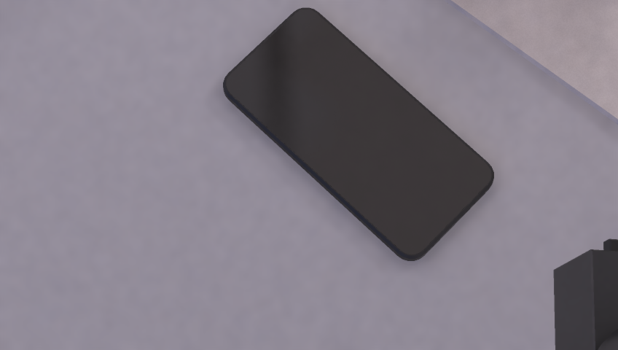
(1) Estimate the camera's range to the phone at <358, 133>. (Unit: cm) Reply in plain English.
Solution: 80.4 centimeters from the camera.
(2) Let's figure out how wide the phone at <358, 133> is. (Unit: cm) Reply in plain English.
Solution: I'd put it at 7.5 centimeters.
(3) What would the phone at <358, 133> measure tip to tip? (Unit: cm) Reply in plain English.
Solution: Around 15.5 centimeters, longest side.
